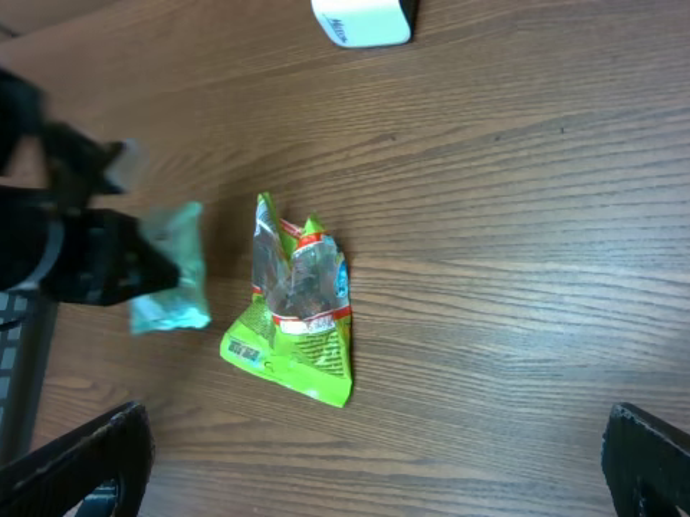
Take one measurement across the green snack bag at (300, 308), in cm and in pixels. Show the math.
True size ≈ 15.3 cm
Edges: (281, 383), (321, 226)
Apparent size = √((321 − 281)² + (383 − 226)²) = 162 px
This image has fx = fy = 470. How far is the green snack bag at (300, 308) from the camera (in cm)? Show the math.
Distance = focal length × true size / apparent size = 470 × 15.3 / 162 = 44.4 cm
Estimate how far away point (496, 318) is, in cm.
37.4
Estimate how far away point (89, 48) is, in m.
0.705
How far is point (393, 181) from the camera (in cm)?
43.6
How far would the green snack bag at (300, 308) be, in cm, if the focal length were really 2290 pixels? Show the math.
Distance = focal length × true size / apparent size = 2290 × 15.3 / 162 = 216.3 cm
